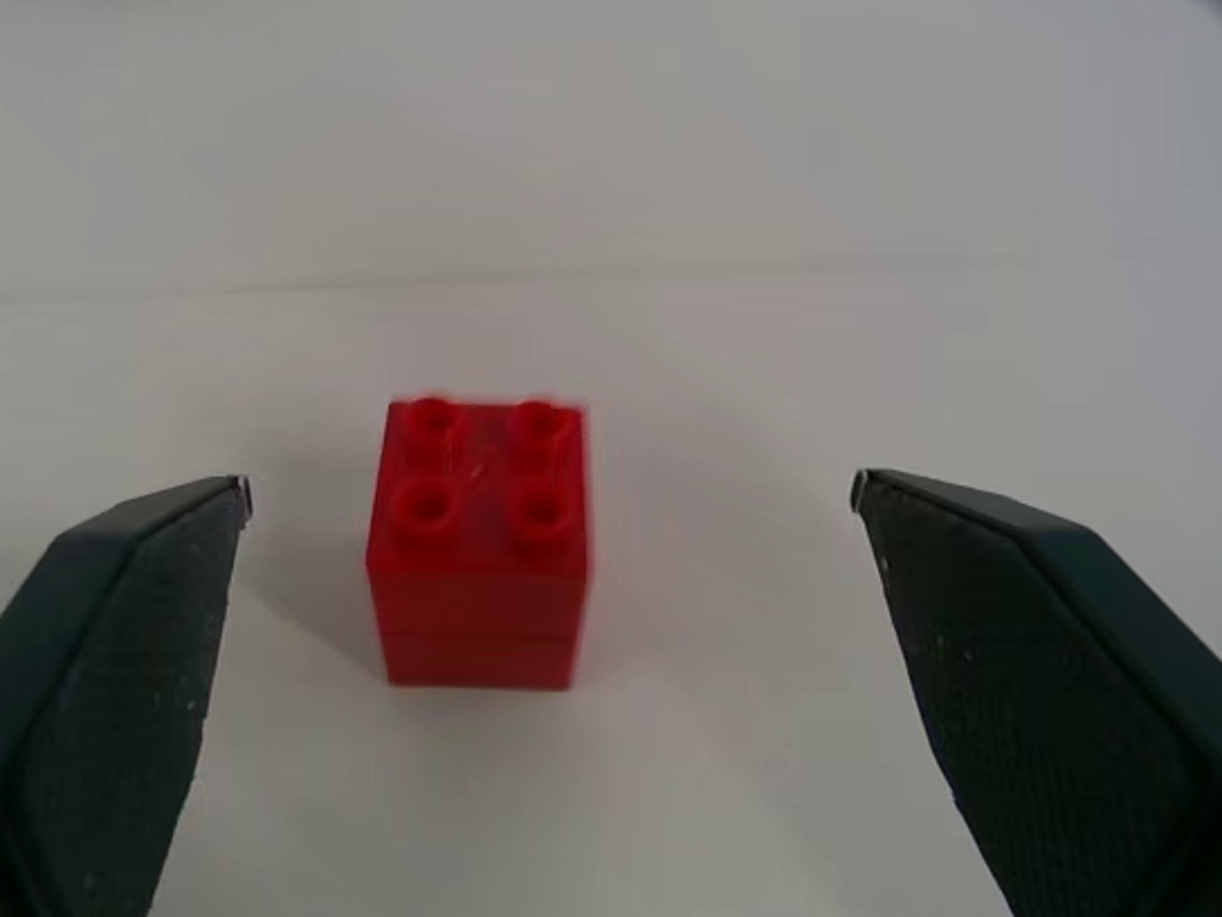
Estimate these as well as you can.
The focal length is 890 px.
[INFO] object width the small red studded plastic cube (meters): 0.03
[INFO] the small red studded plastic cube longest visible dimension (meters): 0.05
